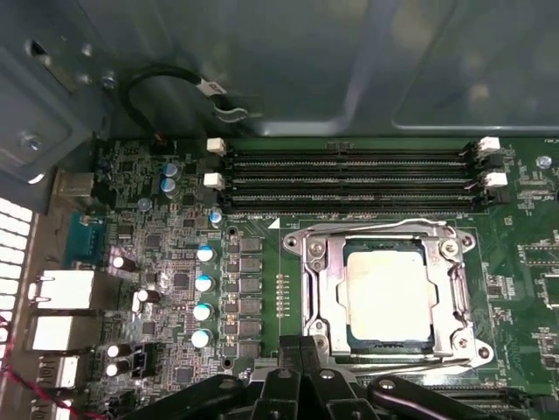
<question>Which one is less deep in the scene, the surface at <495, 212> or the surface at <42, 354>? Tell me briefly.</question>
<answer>The surface at <42, 354>.</answer>
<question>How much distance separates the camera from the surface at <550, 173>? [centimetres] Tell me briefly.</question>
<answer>About 19.7 centimeters.</answer>
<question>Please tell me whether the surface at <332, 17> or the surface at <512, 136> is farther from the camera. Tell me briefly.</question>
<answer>The surface at <512, 136> is farther.</answer>
